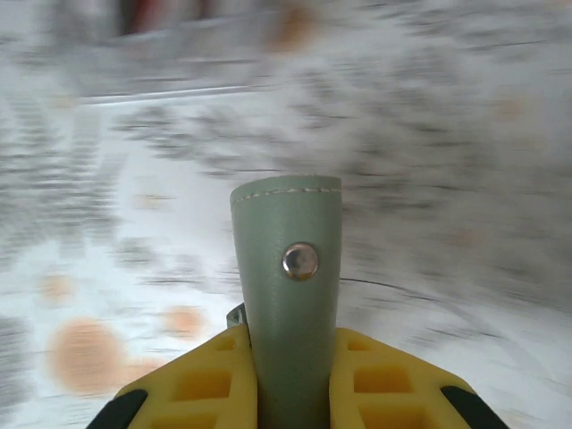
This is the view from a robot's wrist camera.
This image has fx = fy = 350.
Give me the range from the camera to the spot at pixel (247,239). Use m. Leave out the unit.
0.068
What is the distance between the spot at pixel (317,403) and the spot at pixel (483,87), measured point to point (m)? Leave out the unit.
0.171
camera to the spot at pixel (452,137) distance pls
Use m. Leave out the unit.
0.172
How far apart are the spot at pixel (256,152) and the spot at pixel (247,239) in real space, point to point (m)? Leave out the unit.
0.118
